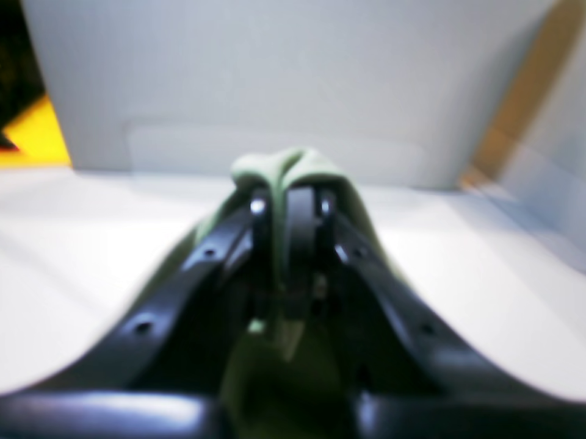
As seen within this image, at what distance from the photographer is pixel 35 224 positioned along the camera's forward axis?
461 millimetres

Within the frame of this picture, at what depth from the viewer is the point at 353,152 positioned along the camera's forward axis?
25.08 inches

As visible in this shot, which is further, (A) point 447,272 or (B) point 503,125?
(B) point 503,125

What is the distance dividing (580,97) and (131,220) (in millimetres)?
783

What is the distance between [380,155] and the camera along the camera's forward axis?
652 mm

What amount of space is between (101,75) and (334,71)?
0.360m

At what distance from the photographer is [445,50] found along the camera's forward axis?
1.791 ft

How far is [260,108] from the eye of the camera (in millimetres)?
560

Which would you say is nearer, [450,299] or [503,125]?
[450,299]

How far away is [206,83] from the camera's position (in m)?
0.521

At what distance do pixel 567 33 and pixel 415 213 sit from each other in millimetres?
418

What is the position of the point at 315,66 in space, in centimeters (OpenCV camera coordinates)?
(3.6, -24.4, 53.2)

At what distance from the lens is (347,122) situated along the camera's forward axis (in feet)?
1.964

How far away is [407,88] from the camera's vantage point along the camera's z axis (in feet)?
1.893

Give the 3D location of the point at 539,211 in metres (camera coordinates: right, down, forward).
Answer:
(0.487, -0.016, 0.664)

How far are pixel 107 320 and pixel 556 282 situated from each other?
629mm

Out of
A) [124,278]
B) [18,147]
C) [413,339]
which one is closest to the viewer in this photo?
[413,339]

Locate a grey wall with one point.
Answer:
(253, 79)
